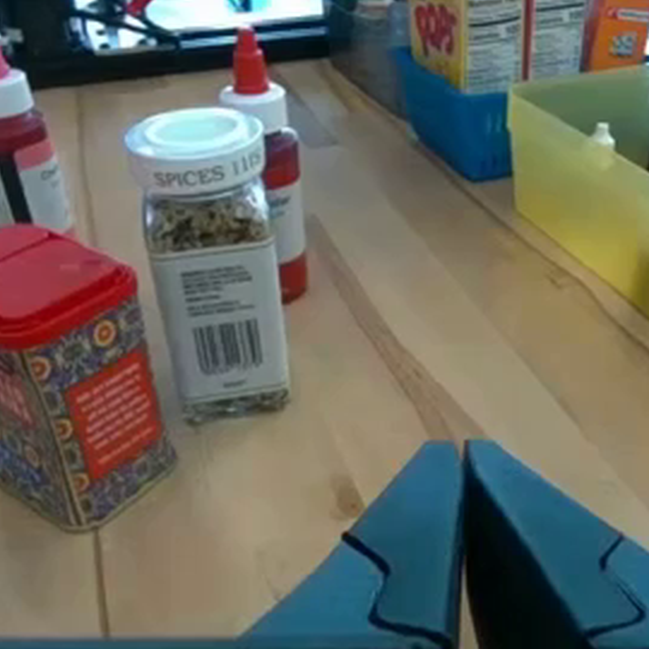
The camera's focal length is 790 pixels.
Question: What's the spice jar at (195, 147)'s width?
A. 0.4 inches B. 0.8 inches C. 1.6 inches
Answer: C

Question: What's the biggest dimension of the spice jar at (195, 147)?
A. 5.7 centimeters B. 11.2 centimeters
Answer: B

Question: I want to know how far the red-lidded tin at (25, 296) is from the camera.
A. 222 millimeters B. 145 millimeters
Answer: A

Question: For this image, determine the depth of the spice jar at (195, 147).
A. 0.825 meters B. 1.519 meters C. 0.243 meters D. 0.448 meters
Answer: C

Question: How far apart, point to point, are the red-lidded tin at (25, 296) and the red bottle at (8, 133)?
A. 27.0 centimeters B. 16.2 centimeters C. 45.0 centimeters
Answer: B

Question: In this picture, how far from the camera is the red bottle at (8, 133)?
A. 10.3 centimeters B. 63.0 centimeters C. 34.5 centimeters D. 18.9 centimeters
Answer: C

